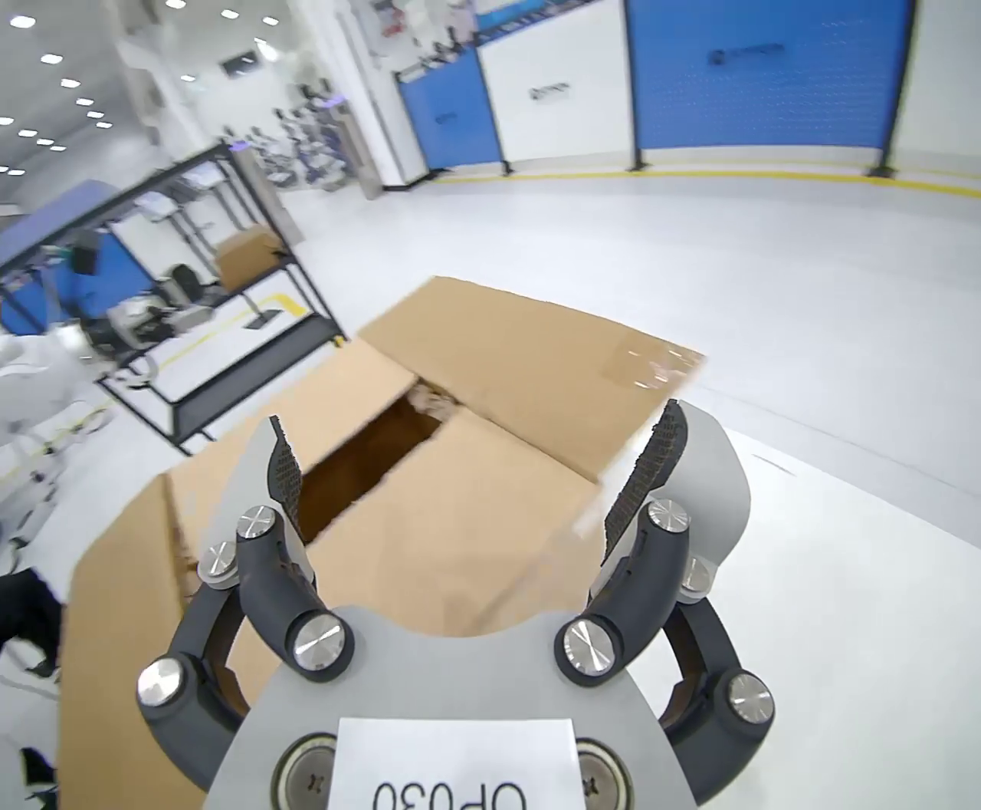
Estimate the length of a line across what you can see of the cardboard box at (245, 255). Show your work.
Actual size ~ 23.7 cm
Edges: (218, 273), (276, 236)
Apparent size = sqrt((276 - 218)**2 + (273 - 236)**2) = 69 px
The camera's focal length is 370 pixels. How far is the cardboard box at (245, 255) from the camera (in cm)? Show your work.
Distance from the camera = focal length * actual size / apparent size = 370 * 23.7 / 69 = 127.1 cm
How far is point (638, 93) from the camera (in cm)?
230.3
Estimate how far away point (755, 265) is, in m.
1.438
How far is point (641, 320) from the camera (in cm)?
145.0
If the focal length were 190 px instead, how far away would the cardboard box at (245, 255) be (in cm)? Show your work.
Distance from the camera = focal length * actual size / apparent size = 190 * 23.7 / 69 = 65.3 cm
